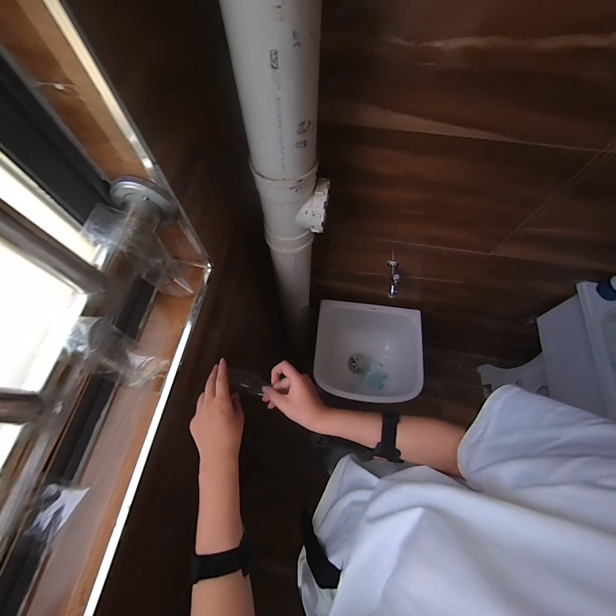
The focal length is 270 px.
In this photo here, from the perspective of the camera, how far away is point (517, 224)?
0.643 metres

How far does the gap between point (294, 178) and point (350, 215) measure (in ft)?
0.990

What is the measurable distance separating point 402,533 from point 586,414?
0.729 feet

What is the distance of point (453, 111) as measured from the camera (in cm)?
50.3

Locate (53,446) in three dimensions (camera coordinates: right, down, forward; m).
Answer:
(-0.246, 0.134, 0.261)

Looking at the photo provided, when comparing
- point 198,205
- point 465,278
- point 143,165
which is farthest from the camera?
point 465,278

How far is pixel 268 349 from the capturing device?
0.893m

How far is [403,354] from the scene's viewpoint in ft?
3.662

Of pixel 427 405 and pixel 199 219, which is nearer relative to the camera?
pixel 199 219

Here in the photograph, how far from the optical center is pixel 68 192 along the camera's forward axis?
0.314 meters

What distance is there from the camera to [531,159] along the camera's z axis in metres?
0.503

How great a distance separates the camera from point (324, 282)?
3.260 ft

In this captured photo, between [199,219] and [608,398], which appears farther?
[608,398]

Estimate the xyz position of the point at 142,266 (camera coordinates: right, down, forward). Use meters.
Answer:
(-0.211, -0.053, 0.345)

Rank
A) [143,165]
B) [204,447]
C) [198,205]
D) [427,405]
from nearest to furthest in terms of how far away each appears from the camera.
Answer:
[143,165]
[204,447]
[198,205]
[427,405]

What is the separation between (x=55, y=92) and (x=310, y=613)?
694 mm

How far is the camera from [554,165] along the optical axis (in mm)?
511

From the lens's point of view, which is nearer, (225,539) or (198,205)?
(225,539)

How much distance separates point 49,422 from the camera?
10.05 inches

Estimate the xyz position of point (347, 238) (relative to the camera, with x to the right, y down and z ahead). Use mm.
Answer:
(117, -206, 798)

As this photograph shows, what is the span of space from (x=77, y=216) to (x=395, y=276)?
69.7 cm

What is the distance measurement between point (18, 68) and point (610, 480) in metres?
0.578

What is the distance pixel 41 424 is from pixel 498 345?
61.82 inches
